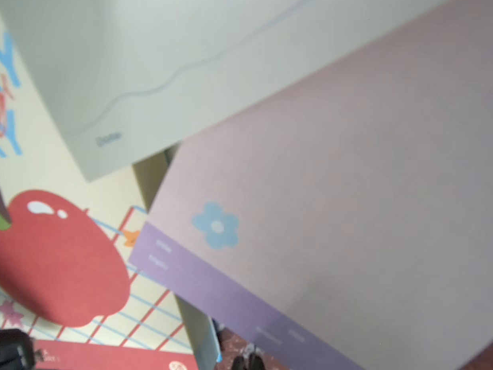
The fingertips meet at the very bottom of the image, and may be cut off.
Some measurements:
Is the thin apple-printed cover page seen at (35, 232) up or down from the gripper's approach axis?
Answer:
up
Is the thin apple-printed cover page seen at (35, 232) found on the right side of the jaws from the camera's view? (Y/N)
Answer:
N
